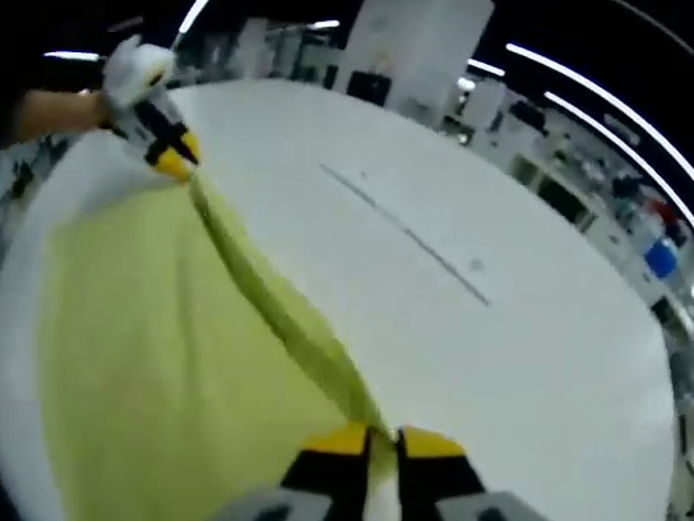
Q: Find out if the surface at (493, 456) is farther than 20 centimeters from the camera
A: Nope
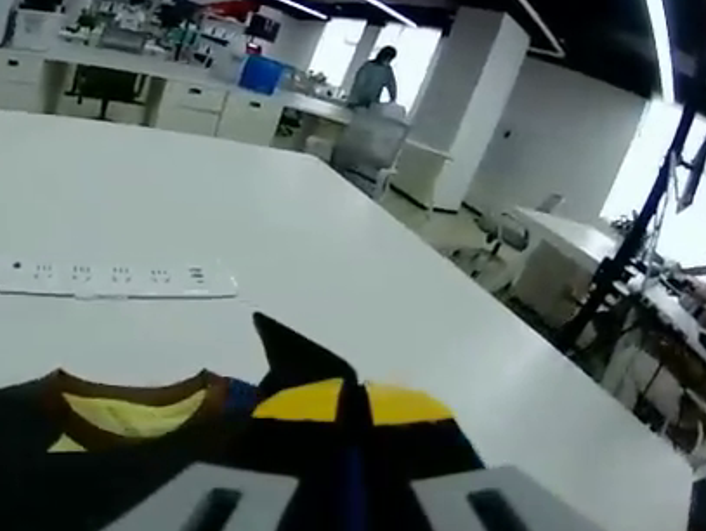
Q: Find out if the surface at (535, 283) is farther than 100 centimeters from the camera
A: Yep
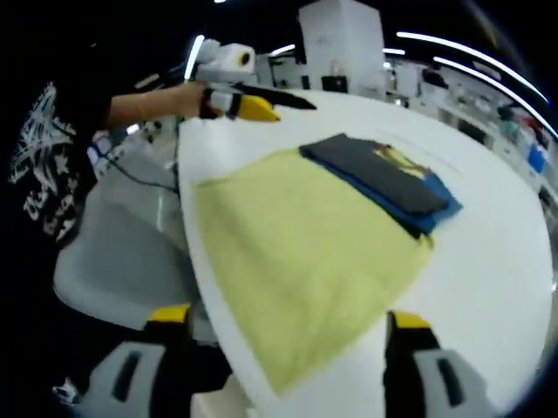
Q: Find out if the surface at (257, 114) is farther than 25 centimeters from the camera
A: Nope
